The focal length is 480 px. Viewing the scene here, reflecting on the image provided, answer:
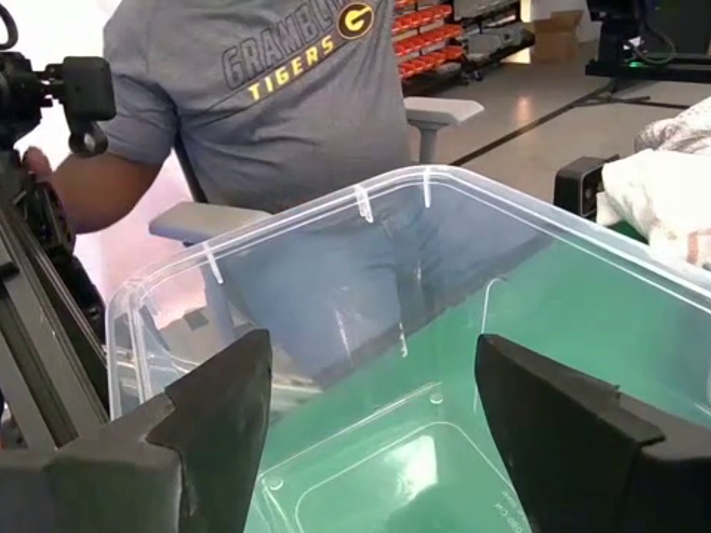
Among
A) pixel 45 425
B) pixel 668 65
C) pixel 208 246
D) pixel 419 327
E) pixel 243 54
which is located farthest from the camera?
pixel 668 65

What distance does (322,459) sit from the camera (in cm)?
32.6

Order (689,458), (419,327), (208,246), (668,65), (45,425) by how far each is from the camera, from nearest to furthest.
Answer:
1. (689,458)
2. (45,425)
3. (208,246)
4. (419,327)
5. (668,65)

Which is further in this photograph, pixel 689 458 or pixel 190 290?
pixel 190 290

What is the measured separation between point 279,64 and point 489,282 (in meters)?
0.40

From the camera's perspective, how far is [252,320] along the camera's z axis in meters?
0.28

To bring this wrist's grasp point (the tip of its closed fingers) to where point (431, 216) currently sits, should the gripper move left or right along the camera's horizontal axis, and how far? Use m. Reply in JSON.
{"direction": "right", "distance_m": 0.042}

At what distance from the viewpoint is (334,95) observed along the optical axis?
1.912ft

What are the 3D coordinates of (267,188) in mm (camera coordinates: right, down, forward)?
(-113, -99, 603)

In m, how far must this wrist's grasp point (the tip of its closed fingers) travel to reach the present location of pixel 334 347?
0.22

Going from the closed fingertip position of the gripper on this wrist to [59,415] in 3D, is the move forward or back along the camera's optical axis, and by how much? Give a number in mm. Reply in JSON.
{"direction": "forward", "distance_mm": 42}

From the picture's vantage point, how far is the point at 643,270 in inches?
7.02

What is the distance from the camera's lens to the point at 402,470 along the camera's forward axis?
312 mm

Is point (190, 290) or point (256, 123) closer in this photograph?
point (190, 290)

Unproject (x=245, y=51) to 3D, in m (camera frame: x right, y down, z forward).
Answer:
(-0.127, -0.247, 0.538)

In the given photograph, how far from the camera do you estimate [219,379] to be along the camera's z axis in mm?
77

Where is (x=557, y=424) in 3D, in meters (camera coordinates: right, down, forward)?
(0.031, 0.025, 0.076)

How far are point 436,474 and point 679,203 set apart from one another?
0.26m

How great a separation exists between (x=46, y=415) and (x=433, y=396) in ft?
0.85

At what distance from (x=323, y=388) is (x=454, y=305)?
0.11 m

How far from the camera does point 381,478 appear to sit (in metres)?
0.31

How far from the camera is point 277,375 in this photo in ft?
1.03

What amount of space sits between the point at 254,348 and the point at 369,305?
0.23 metres

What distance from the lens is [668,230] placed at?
1.164 feet

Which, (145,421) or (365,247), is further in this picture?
(365,247)

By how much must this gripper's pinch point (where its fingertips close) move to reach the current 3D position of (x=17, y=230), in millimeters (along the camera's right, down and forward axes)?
(-125, -32, 53)

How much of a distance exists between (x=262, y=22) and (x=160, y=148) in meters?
0.19
